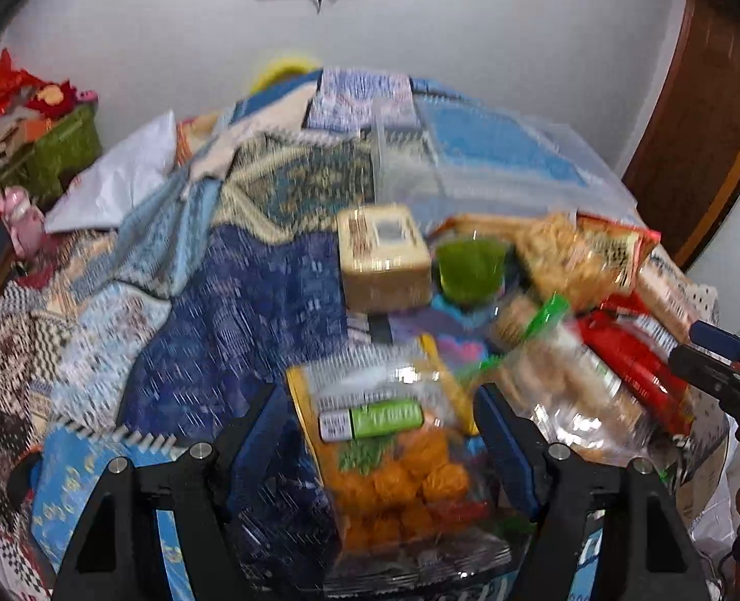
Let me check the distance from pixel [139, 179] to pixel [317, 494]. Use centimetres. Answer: Approximately 76.3 centimetres
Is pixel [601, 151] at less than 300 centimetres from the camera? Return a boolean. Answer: True
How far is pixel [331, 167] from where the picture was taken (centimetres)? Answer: Approximately 32.7 centimetres
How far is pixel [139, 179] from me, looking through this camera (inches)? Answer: Approximately 21.6 inches
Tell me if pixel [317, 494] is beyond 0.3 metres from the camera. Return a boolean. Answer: False
